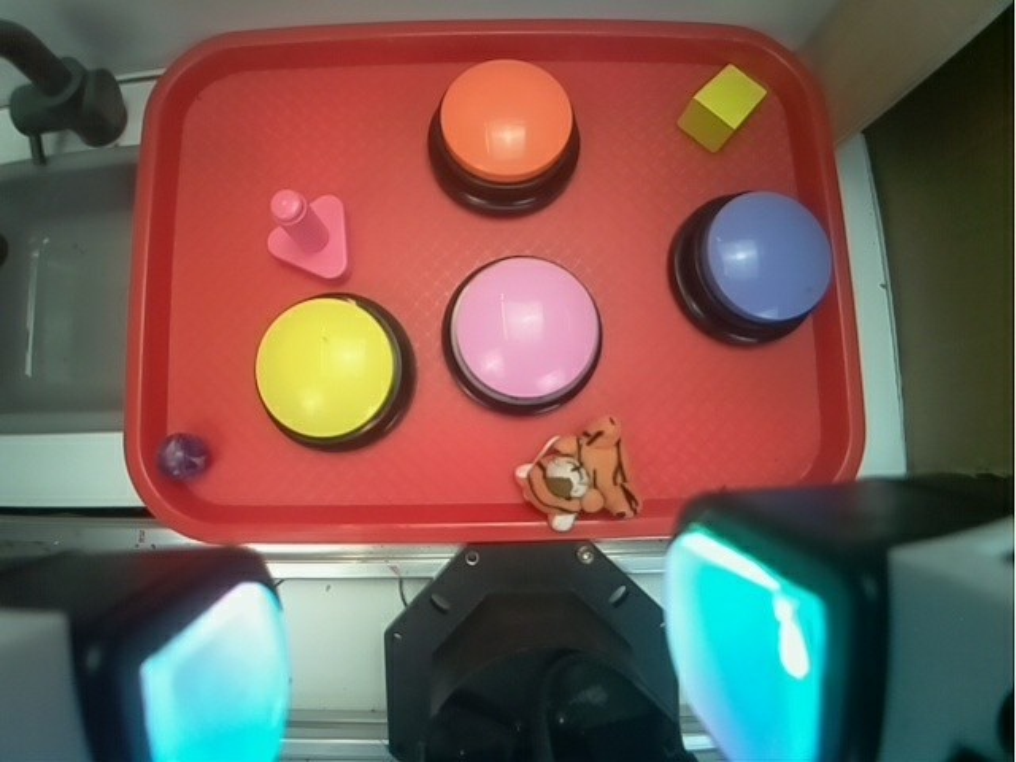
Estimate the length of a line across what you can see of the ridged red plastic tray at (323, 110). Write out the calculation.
True size ≈ 40.5 cm
Edge pixels: (132, 282), (848, 282)
Size in pixels = 848 - 132 = 716 px
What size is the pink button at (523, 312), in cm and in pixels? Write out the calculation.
True size ≈ 7.7 cm
Edge pixels: (523, 257), (523, 408)
Size in pixels = 408 - 257 = 151 px
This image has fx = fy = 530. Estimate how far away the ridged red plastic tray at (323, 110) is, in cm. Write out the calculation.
Depth = focal length × true size / size in pixels = 530 × 40.5 / 716 = 30.0 cm
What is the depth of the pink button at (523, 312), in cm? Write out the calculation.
Depth = focal length × true size / size in pixels = 530 × 7.7 / 151 = 27.0 cm
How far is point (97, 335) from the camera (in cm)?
29.6
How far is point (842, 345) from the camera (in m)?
0.28
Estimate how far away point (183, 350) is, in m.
0.29
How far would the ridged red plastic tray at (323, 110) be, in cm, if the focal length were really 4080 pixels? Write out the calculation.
Depth = focal length × true size / size in pixels = 4080 × 40.5 / 716 = 230.8 cm
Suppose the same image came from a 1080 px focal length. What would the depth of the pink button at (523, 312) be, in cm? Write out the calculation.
Depth = focal length × true size / size in pixels = 1080 × 7.7 / 151 = 55.1 cm
